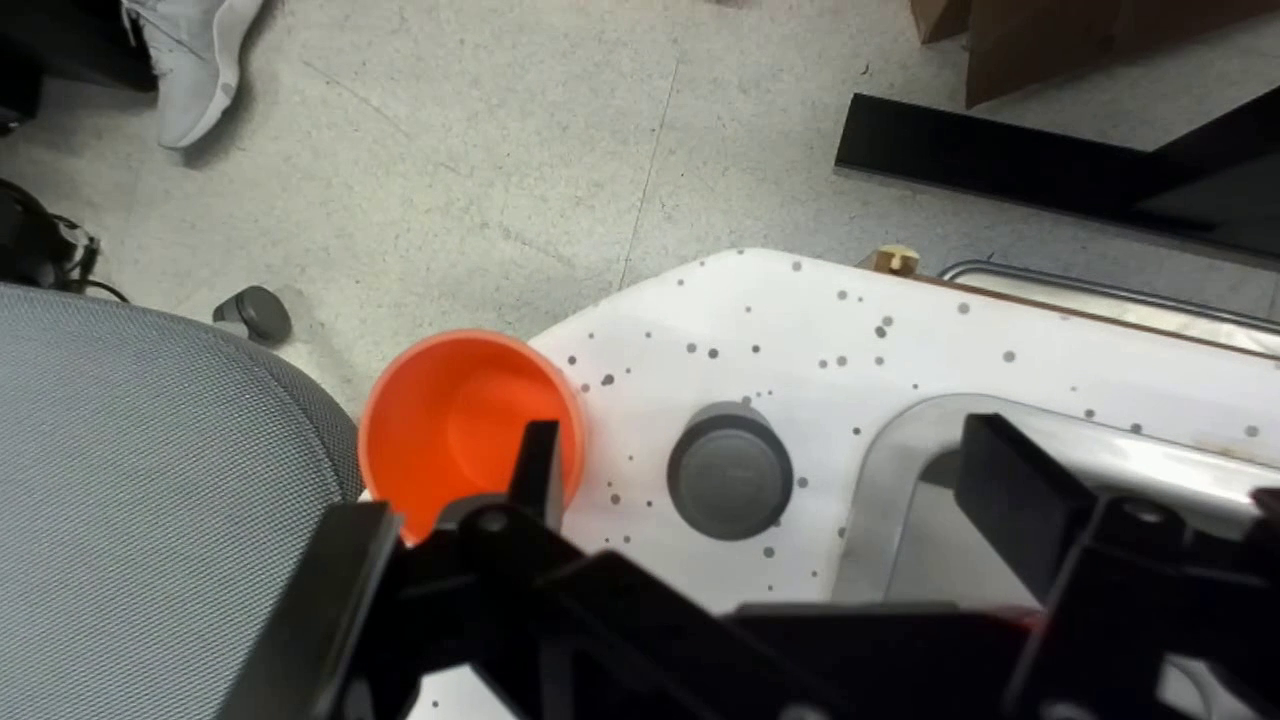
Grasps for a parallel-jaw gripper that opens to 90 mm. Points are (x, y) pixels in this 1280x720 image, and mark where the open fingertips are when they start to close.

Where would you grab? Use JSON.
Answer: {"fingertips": [[636, 459], [830, 471]]}

